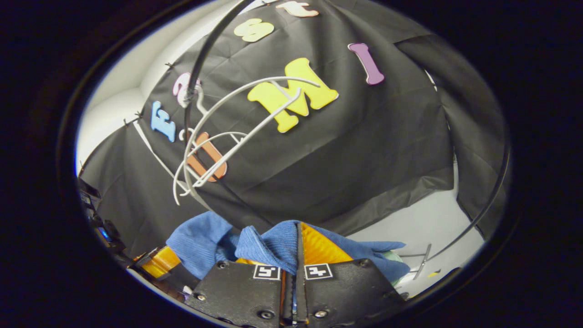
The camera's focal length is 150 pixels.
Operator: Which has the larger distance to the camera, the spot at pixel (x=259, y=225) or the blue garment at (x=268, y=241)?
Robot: The spot at pixel (x=259, y=225) lies farther out.
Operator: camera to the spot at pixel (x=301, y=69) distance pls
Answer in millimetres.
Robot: Depth: 511 mm.
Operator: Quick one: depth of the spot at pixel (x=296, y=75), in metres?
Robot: Around 0.526 m.
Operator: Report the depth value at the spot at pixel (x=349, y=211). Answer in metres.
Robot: Roughly 1.072 m from the viewpoint.
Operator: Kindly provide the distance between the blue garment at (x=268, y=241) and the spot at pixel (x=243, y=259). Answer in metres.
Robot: 0.030 m or so.
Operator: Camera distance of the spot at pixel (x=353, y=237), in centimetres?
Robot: Looks like 110.2 cm.
